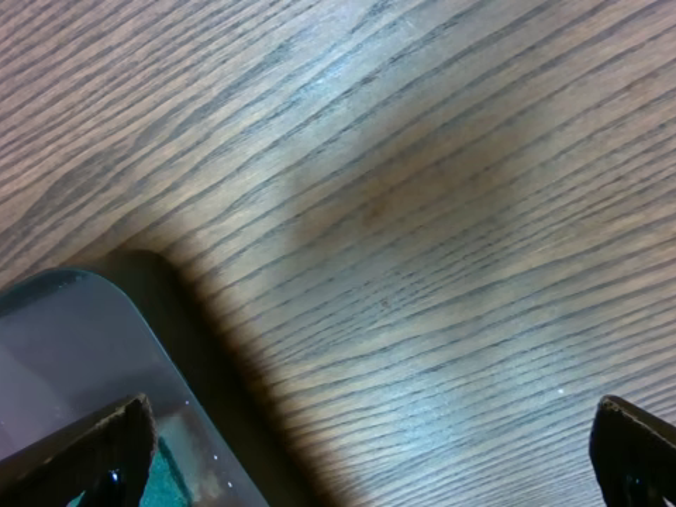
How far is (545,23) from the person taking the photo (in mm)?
158

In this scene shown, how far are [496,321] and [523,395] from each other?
4.0 cm

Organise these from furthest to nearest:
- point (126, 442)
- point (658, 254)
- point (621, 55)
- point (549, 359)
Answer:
point (549, 359)
point (658, 254)
point (621, 55)
point (126, 442)

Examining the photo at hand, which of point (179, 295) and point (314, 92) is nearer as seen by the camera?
point (314, 92)

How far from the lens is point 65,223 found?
20.7cm

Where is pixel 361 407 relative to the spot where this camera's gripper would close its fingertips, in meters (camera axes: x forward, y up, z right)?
(0.124, -0.039, 0.005)

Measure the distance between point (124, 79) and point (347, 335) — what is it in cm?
13.9

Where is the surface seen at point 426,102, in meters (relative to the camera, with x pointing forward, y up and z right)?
(0.172, 0.058, 0.034)

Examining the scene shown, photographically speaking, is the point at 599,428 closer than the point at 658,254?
Yes

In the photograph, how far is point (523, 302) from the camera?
191 millimetres

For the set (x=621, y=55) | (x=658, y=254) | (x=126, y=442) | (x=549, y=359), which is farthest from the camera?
(x=549, y=359)

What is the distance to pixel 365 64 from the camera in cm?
17.0

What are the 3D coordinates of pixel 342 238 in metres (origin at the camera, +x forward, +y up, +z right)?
(0.193, 0.006, 0.003)

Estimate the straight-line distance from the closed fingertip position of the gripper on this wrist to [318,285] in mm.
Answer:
109

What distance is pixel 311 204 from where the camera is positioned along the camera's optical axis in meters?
0.190

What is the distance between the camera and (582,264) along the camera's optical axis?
18.3 cm

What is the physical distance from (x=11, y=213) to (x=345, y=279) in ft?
0.488

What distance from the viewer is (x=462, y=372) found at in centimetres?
20.5

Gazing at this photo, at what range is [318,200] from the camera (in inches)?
7.45

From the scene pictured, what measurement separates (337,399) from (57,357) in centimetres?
13.5

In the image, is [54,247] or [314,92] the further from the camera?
[54,247]

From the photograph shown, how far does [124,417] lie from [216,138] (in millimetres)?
125

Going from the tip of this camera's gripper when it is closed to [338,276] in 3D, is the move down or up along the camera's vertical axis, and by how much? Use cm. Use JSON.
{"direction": "up", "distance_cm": 2.4}

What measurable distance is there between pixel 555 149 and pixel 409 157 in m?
0.057

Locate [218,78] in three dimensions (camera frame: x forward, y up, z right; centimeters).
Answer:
(17.9, 6.8, -4.5)

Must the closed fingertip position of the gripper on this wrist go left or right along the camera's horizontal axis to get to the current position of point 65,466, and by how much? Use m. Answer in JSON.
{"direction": "left", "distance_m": 0.048}

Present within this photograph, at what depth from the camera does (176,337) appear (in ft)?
0.603
